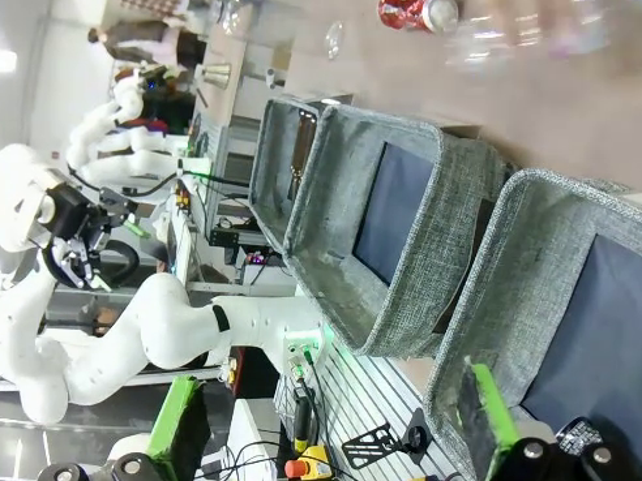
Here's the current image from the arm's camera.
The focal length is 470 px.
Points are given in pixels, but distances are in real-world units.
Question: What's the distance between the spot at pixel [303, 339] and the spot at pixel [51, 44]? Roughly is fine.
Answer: Approximately 5134 millimetres

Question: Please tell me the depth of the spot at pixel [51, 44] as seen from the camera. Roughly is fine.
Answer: Approximately 4409 millimetres

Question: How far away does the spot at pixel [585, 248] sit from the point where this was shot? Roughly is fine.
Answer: Approximately 324 millimetres

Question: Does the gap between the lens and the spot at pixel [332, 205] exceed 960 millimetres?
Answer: Nope

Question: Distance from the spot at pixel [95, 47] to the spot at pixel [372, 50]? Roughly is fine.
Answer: Approximately 5055 millimetres

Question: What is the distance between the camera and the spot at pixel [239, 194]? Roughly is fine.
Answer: Approximately 2370 millimetres

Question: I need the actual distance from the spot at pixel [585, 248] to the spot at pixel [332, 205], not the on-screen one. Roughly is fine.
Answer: Approximately 390 millimetres

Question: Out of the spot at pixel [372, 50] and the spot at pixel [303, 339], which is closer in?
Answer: The spot at pixel [372, 50]

